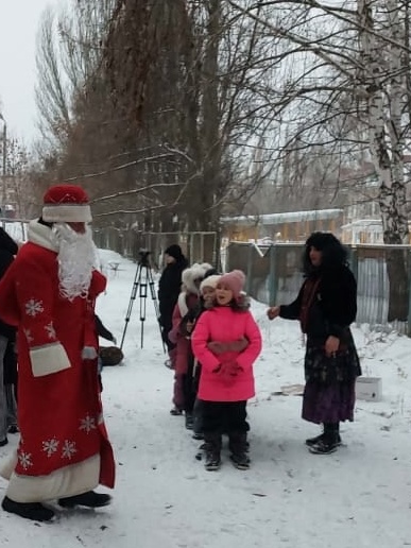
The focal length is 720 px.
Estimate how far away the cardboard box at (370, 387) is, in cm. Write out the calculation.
Edge pixels: (355, 389), (382, 389)
Physical size ≈ 28.4 cm
Size in pixels = 382 - 355 = 27 px
Depth = focal length × physical size / size in pixels = 720 × 28.4 / 27 = 757.3 cm
